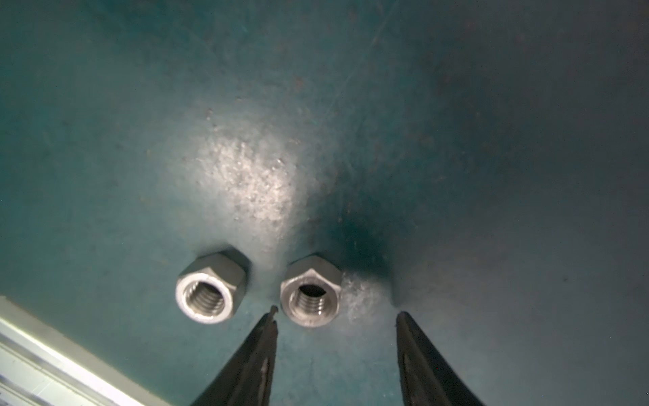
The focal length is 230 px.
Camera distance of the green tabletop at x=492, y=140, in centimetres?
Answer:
8.5 cm
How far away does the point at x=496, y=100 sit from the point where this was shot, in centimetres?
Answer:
8.1 cm
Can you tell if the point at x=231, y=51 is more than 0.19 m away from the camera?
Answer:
Nope
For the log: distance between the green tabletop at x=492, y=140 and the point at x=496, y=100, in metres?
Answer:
0.013 m
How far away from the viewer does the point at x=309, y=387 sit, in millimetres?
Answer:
122 mm
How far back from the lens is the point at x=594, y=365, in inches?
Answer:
4.5 in
